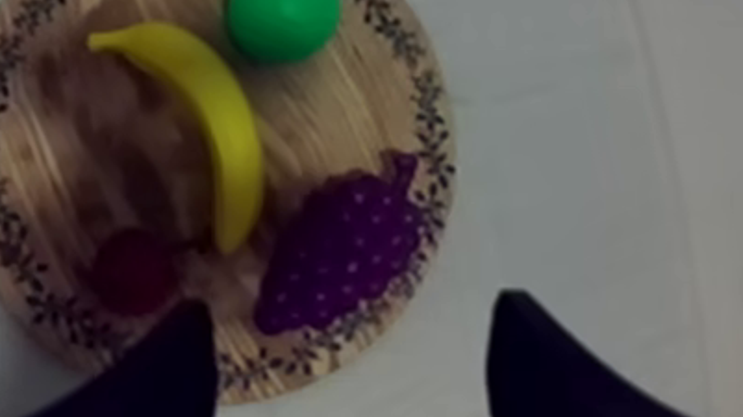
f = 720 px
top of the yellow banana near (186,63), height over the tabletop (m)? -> About 0.035 m.
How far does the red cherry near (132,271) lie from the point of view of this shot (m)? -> About 0.354 m.
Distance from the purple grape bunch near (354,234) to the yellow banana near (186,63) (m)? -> About 0.133 m.
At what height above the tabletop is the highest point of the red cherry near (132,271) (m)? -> About 0.043 m.
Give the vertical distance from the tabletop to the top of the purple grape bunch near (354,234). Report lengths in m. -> About 0.054 m.
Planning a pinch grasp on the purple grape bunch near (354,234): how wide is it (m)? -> About 0.070 m.
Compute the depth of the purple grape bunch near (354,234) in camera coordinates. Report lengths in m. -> About 0.396 m.
